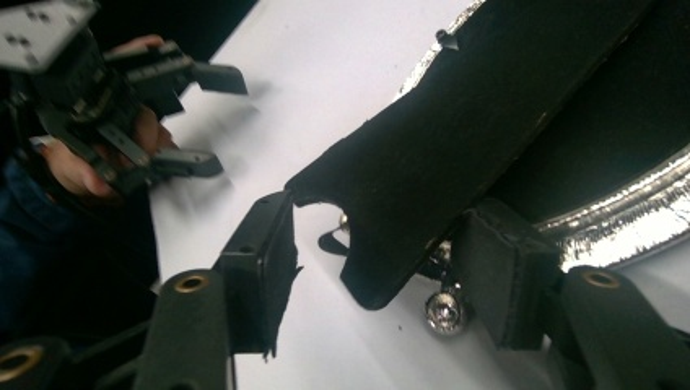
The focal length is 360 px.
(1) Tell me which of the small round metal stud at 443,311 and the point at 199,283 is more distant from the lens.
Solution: the small round metal stud at 443,311
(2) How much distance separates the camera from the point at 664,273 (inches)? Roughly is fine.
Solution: 3 inches
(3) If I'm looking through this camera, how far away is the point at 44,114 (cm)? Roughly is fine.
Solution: 23 centimetres
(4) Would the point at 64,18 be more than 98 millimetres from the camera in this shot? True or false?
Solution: true
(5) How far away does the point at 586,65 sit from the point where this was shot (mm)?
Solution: 103 millimetres
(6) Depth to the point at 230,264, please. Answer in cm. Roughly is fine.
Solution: 7 centimetres
